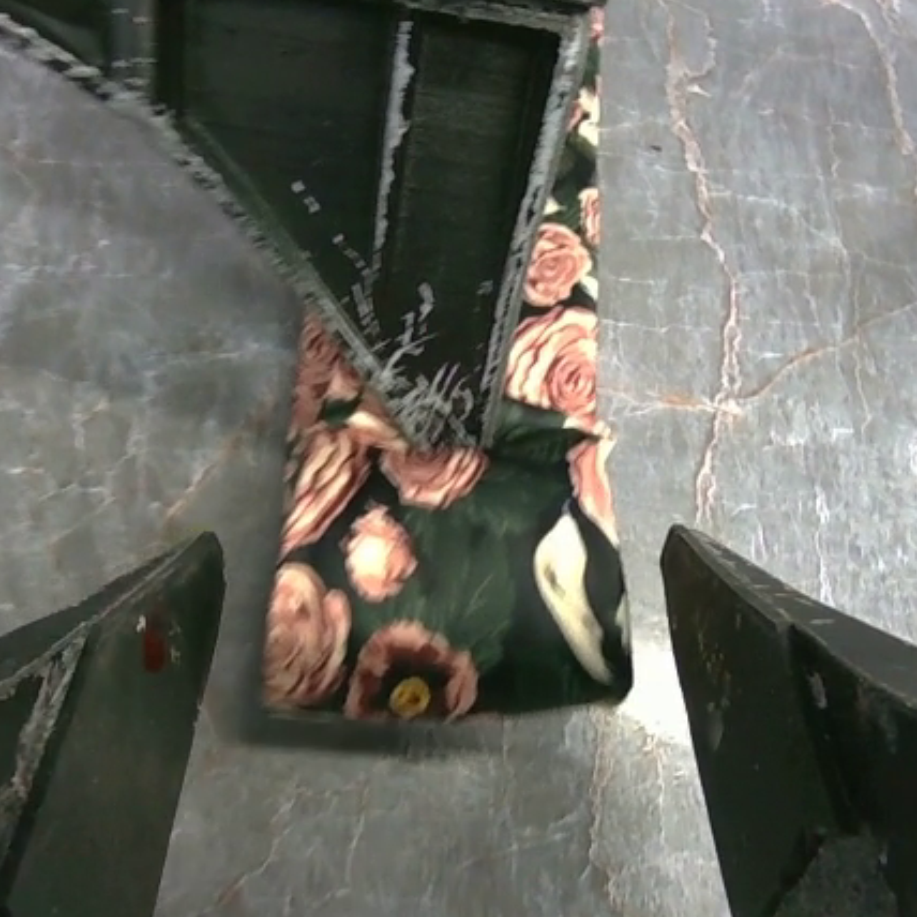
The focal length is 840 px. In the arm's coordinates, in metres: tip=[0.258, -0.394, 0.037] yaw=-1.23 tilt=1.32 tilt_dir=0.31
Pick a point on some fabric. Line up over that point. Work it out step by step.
Fabric: pixel (448, 583)
Where the gripper would land: (444, 553)
Offset right in the image ≈ 0.001 m
Offset up in the image ≈ -0.007 m
Image right, in the arm's axes = (cos(yaw), sin(yaw)) = (cos(-1.23), sin(-1.23)) = (0.334, -0.942)
Image up, in the arm's axes = (-sin(yaw), cos(yaw)) = (0.942, 0.334)
Move = offset right · image right + offset up · image up = 0.001 · (0.334, -0.942) + (-0.007) · (0.942, 0.334) = (-0.006, -0.003) m
Target = tip + move = (0.258, -0.394) + (-0.006, -0.003) = (0.252, -0.397) m
Length of the move = √((-0.006)² + (-0.003)²) = 0.007 m
Already lined up (within 0.02 m)? 0.007 < 0.02, so yes
